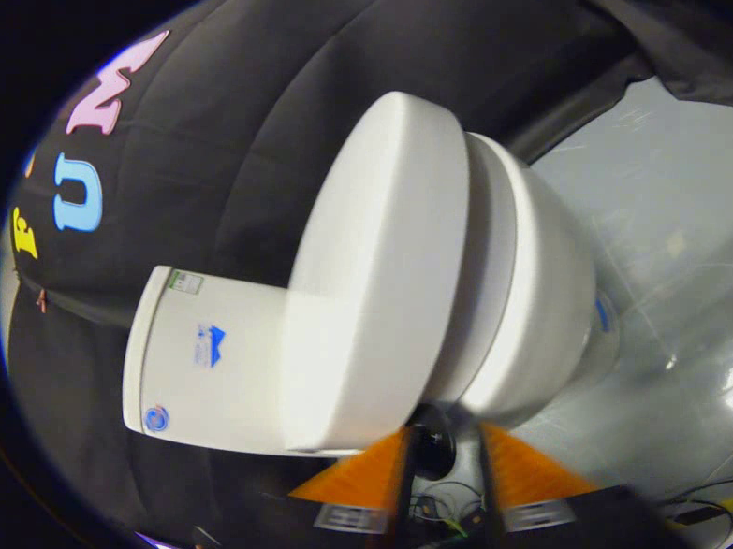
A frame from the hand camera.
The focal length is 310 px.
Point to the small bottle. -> Not in frame.
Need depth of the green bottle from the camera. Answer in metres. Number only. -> Not visible.
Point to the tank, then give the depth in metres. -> <206, 356>, 0.439 m
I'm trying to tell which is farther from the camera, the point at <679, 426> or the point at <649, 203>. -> point at <649, 203>
